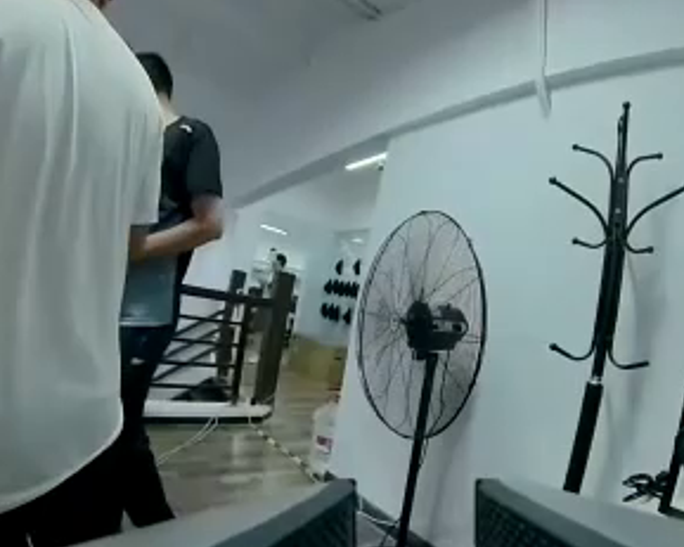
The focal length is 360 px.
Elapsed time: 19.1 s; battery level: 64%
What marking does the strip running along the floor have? Alternating dark and light stripes
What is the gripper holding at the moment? Nothing
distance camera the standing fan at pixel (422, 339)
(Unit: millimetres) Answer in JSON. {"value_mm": 1153}
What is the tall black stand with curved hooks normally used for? It is used for hanging coats, hats and bags.
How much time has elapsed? 19.1 s
